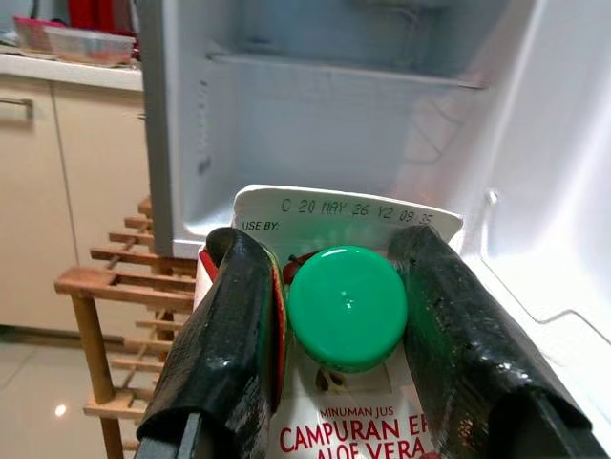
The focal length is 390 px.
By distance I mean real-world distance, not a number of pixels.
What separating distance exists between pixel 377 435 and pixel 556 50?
0.301 metres

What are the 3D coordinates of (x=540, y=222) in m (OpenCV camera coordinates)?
(0.198, -0.002, 0.318)

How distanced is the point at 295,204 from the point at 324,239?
0.013 metres

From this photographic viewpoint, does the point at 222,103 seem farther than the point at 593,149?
Yes

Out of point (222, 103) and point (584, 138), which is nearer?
point (584, 138)

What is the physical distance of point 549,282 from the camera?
0.970ft

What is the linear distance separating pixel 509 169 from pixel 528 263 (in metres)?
0.081

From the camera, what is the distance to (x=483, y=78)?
17.92 inches

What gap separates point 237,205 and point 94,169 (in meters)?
0.896

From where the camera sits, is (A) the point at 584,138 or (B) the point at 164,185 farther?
(B) the point at 164,185

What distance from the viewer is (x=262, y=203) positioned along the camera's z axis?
9.5 cm

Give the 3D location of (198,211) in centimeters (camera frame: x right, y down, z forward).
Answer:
(-12.7, -1.6, 45.9)

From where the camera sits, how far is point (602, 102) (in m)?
0.273

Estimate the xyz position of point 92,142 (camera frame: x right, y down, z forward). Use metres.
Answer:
(-0.464, -0.181, 0.834)

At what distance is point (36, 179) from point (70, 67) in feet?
0.882

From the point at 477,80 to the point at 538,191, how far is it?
0.219 m

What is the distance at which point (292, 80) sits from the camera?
50.7 cm

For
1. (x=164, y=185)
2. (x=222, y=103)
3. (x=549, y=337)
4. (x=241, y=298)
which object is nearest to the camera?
(x=241, y=298)

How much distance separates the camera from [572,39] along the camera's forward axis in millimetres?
269

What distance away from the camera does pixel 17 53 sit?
2.683ft

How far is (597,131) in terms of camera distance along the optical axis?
0.277 metres

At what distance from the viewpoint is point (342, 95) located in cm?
53.5

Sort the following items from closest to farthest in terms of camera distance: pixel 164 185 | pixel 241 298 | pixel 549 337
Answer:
1. pixel 241 298
2. pixel 549 337
3. pixel 164 185
